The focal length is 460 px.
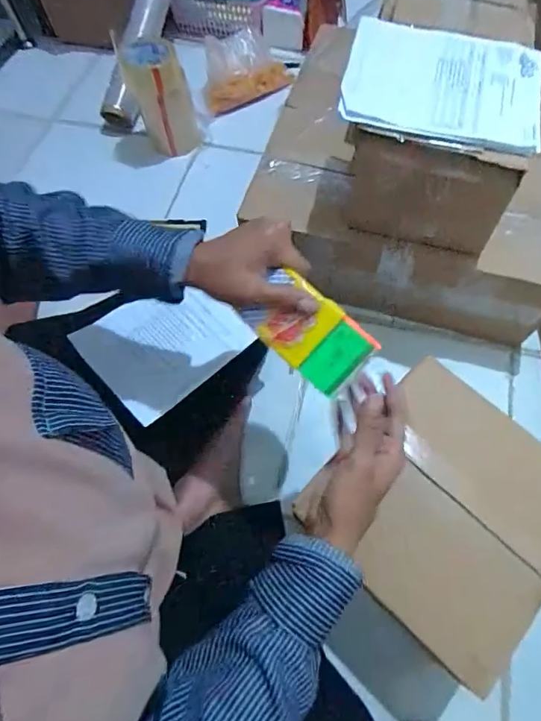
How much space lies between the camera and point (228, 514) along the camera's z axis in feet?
1.943

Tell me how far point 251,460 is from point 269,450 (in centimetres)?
2.8

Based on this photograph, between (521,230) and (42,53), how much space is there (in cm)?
114.0

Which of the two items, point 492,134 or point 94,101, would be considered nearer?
point 492,134

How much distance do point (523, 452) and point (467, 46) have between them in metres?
0.453

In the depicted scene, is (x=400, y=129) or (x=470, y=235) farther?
(x=470, y=235)

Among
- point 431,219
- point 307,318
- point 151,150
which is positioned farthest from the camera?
point 151,150

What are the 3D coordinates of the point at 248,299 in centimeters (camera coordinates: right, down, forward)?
(-1.7, -5.1, 37.3)

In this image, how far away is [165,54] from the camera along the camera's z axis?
2.613 feet

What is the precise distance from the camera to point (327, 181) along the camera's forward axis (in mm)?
638

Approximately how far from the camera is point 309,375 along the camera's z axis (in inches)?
14.84

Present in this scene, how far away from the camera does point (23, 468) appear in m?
0.269

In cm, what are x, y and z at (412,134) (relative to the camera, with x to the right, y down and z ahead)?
(14.5, -23.2, 44.3)

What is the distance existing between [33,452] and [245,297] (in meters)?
0.180

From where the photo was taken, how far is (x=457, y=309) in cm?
64.9

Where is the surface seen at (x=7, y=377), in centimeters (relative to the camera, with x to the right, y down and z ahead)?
(-14.8, 0.8, 27.9)

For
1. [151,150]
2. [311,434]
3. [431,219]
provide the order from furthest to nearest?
[151,150] → [311,434] → [431,219]

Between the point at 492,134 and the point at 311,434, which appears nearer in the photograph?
the point at 492,134

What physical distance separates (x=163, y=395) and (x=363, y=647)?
0.368 meters

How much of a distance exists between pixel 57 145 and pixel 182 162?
0.951 ft

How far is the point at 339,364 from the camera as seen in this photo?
1.215ft

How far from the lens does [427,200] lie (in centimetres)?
51.1

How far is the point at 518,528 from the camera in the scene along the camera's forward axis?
1.485 ft
